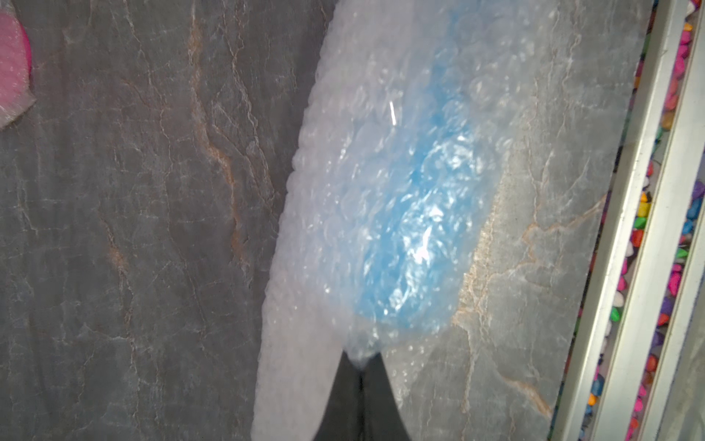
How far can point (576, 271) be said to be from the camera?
0.541 feet

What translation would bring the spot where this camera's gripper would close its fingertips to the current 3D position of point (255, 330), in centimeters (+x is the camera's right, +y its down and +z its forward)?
(-7.6, 3.0, 9.3)

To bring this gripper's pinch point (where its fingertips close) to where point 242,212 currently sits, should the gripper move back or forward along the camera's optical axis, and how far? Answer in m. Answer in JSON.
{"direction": "forward", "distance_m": 0.087}

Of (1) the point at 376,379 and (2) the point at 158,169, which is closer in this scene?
(1) the point at 376,379

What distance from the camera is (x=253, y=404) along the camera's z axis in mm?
192

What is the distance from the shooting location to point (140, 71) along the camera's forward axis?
18.2 cm

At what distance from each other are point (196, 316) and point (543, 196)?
26.3 centimetres

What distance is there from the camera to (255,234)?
182mm

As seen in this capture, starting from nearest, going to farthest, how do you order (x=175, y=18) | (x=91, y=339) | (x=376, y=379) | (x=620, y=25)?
(x=376, y=379) < (x=620, y=25) < (x=175, y=18) < (x=91, y=339)

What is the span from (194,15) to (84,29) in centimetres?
8.8

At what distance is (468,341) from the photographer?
0.174 m

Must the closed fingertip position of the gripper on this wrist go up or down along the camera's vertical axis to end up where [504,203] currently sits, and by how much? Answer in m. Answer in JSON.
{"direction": "up", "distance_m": 0.060}

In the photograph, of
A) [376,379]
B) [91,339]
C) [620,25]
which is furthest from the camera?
[91,339]

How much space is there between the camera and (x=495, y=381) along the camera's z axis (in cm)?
17.5

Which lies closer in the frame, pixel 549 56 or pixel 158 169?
pixel 549 56

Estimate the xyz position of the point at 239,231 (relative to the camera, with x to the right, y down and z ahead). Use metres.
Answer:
(-0.085, 0.009, 0.183)

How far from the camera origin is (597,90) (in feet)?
0.511

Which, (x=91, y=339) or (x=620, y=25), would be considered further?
(x=91, y=339)

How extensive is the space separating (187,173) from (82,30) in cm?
12.7

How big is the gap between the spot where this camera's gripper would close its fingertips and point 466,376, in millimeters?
126

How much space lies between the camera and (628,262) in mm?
167

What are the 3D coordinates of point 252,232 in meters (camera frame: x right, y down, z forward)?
(-0.076, 0.010, 0.182)

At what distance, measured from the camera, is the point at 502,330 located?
0.172 meters

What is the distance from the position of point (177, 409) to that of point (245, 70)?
251 mm

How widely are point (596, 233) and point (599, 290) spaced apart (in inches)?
1.49

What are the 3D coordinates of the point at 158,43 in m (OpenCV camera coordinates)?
(-0.143, -0.118, 0.179)

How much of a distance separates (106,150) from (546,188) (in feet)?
1.046
